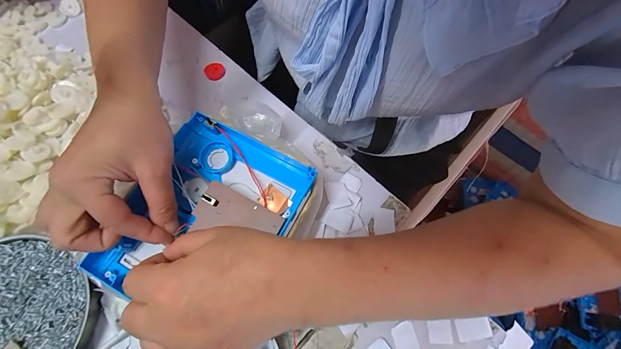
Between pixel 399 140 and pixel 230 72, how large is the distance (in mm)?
222

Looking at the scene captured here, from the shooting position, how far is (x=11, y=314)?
0.250 metres

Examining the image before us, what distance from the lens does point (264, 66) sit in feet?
1.264

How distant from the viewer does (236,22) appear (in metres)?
0.975

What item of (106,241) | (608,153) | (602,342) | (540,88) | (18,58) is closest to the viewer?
(608,153)

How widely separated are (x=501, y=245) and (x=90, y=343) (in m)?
0.335

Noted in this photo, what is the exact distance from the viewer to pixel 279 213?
0.256 meters

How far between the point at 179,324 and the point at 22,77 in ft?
1.123

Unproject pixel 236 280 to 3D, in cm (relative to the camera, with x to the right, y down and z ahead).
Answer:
(-4.3, 6.2, 17.1)

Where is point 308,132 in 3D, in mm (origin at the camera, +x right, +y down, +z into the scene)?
(-3, -47, 326)

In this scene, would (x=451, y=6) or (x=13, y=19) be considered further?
(x=13, y=19)

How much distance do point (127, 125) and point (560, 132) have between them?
284 mm

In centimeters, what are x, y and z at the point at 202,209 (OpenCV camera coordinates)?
(-9.3, 3.1, 25.1)

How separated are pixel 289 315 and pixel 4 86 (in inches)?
15.17

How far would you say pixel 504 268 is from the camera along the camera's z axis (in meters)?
0.187

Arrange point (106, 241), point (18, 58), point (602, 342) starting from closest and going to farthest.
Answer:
1. point (106, 241)
2. point (18, 58)
3. point (602, 342)

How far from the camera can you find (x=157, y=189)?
0.221m

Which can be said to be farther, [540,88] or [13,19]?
[13,19]

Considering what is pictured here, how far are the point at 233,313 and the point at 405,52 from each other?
0.204m

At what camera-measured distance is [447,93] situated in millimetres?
223

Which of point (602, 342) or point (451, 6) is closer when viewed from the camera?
point (451, 6)

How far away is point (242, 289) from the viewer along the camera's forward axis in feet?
0.560

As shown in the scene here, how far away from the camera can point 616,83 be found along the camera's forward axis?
0.481 ft
